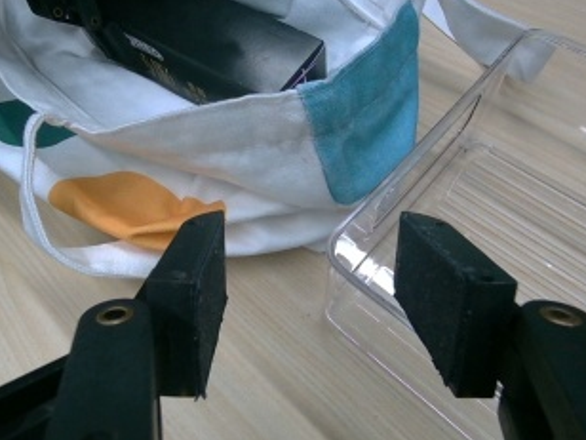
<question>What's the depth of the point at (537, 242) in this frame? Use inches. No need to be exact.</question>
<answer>The depth is 9 in.</answer>
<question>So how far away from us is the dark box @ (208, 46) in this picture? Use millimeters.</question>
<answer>Approximately 226 mm.</answer>
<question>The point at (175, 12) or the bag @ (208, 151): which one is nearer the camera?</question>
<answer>That's the bag @ (208, 151).</answer>
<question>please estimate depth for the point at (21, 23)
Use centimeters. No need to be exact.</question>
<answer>Its depth is about 30 cm.</answer>
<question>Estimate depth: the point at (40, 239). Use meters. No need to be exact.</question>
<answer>Somewhere near 0.17 m.</answer>
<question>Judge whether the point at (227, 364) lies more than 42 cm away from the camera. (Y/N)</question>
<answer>N.</answer>
